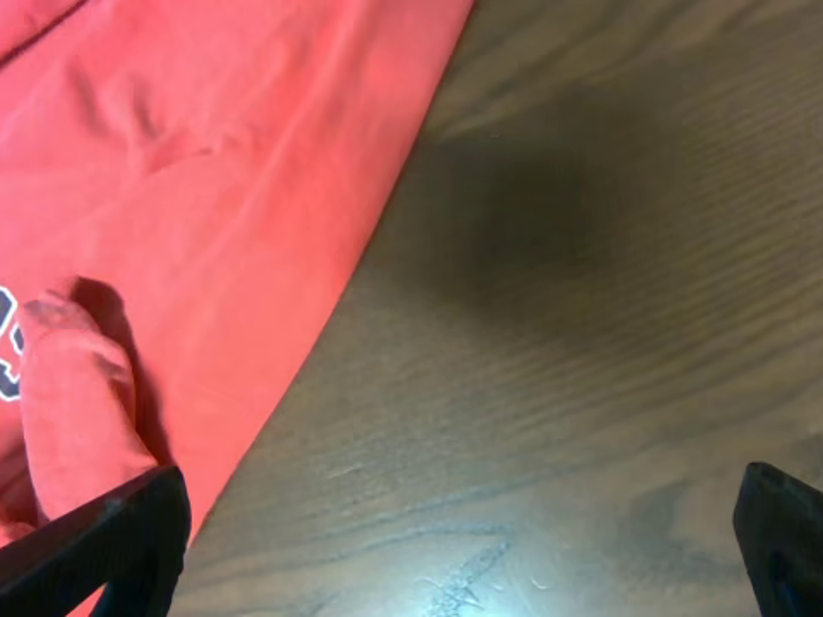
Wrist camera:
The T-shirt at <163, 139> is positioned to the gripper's left.
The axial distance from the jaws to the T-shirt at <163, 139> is 0.222 m.
